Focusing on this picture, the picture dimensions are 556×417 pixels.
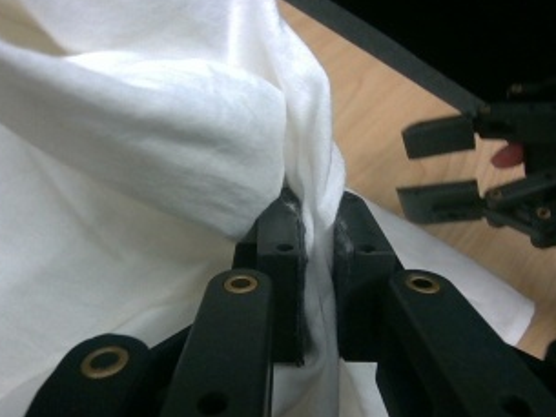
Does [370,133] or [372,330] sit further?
[370,133]

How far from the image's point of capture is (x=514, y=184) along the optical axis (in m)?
0.187

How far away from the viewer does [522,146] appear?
0.234 meters

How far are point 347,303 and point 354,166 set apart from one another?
0.257 metres

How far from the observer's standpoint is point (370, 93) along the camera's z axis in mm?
381

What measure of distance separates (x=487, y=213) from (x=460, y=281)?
0.321 ft

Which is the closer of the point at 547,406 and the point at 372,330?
the point at 547,406

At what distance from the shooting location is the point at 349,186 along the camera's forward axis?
1.027 feet

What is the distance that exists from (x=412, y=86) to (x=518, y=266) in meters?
0.201

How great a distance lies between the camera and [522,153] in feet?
0.776

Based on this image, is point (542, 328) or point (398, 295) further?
point (542, 328)

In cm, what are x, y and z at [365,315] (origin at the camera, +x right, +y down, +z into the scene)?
(1.7, 2.2, 7.9)

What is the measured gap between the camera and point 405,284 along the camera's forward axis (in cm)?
7.2

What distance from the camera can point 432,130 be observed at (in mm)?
243

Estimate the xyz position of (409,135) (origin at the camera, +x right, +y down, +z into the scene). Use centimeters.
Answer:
(8.2, -4.6, 25.0)

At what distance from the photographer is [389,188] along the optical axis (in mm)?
317

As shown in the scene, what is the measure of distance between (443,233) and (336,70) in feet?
0.642
